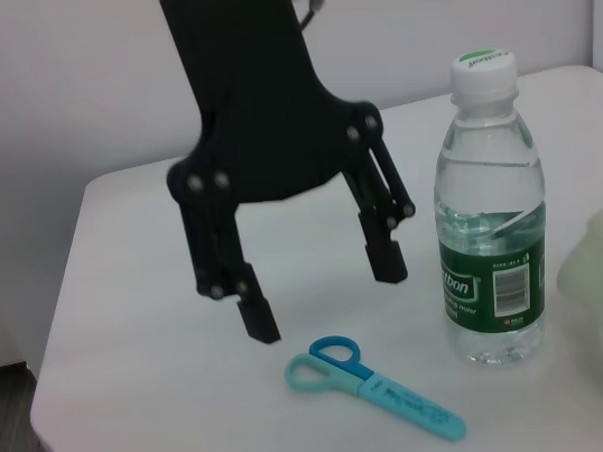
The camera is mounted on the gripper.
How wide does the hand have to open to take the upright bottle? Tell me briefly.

Approximately 58 millimeters.

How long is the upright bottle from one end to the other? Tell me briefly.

179 millimeters, roughly.

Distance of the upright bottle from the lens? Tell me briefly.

Estimated at 353 millimeters.

